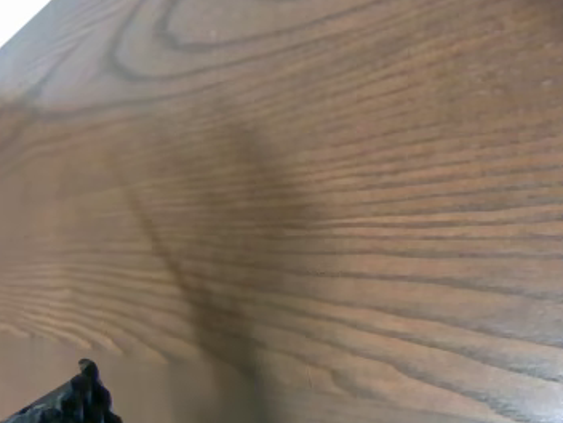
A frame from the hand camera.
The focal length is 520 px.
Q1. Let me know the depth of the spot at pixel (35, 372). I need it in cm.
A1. ~60.4 cm

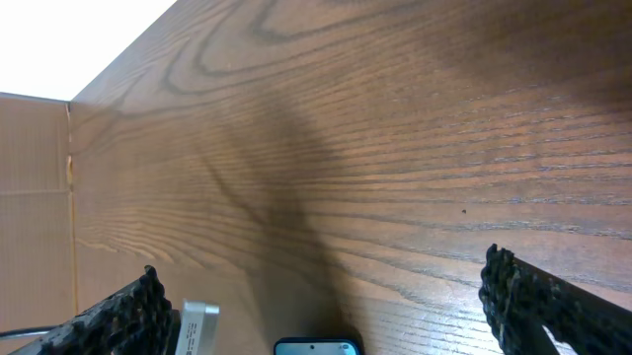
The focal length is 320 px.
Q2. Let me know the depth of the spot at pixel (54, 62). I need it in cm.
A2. ~56.8 cm

